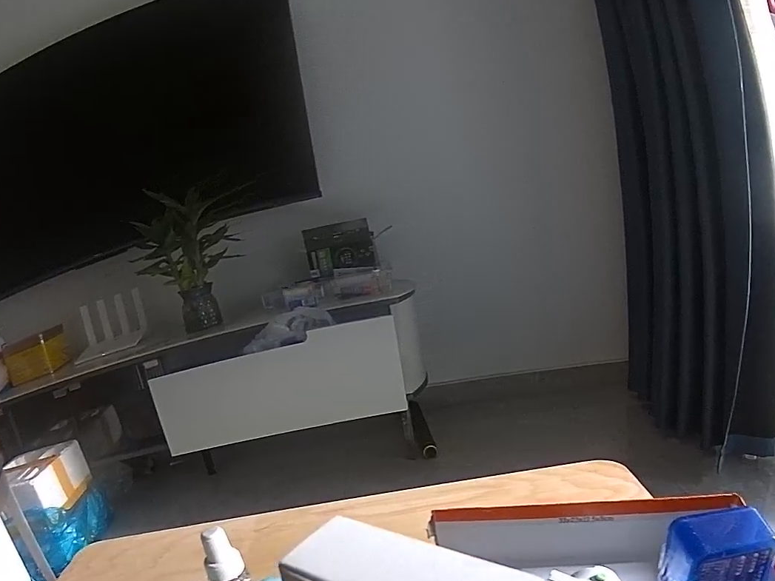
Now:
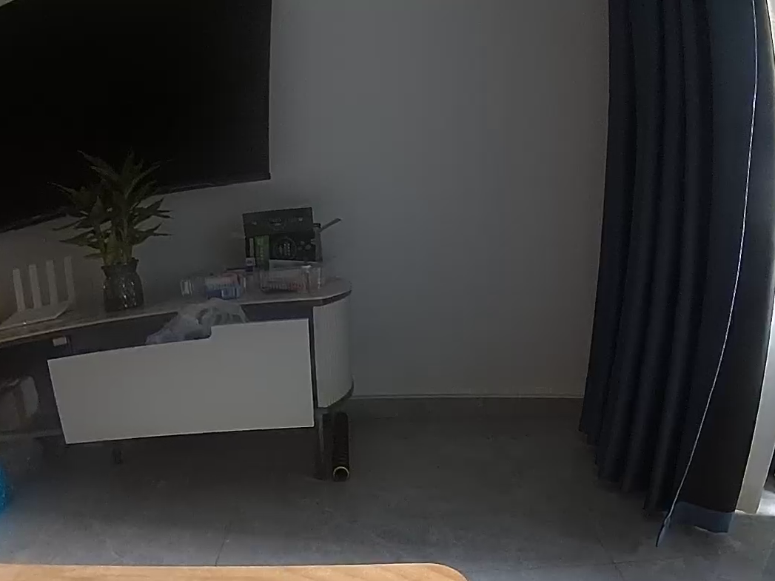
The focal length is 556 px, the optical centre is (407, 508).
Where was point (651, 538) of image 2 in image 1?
[711, 469]
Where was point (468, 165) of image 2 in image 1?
[497, 165]
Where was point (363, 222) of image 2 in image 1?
[412, 226]
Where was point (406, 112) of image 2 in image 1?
[436, 123]
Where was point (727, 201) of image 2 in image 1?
[733, 172]
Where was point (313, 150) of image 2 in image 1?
[357, 167]
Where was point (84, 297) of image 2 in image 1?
[158, 324]
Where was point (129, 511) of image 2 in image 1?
[239, 511]
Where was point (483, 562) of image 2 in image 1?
hidden
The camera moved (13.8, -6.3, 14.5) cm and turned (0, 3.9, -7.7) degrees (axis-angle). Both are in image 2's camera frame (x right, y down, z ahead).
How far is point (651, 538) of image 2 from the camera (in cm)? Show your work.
Same point in image 1: (711, 469)
Lens distortion: too large to triangulate
Depth by eye ≈ 109.4 cm
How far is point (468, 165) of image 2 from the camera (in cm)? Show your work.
Same point in image 1: (497, 165)
Lens distortion: too large to triangulate
Depth by eye ≈ 121.7 cm
